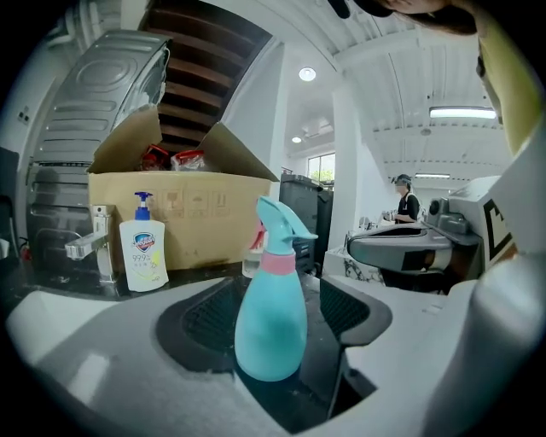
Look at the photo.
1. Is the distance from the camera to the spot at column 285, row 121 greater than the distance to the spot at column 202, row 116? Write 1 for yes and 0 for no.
0
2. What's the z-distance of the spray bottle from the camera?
Maybe 0.091m.
